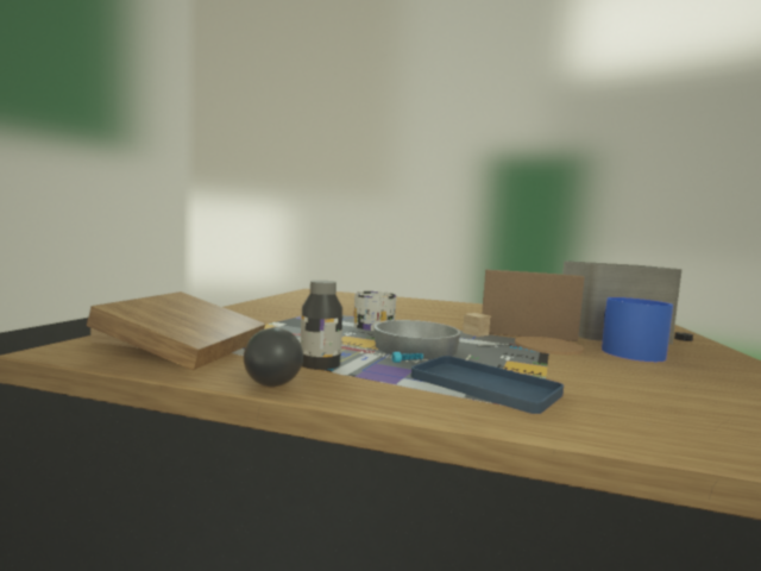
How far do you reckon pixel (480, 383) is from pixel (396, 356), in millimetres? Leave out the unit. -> 107
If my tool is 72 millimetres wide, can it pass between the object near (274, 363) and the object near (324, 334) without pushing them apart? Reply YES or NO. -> NO.
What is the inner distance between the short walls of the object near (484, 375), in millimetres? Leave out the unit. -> 138
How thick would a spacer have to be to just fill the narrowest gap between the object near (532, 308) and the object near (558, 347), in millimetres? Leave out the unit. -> 8
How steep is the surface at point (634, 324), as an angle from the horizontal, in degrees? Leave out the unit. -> 90
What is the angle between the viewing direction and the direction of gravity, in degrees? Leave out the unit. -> 84
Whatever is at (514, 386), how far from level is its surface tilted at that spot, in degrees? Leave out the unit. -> 2
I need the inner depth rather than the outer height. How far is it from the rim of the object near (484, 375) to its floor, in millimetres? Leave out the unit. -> 9
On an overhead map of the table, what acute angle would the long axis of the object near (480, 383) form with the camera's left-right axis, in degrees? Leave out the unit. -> 39
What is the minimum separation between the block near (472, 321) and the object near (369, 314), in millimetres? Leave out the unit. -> 114
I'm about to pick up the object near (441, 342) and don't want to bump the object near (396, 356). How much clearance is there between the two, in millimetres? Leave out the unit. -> 6
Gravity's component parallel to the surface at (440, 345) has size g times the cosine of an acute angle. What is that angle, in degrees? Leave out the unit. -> 5
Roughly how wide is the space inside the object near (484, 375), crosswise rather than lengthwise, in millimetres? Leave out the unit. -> 75
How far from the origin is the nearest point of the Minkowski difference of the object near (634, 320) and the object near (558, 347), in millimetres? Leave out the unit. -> 30
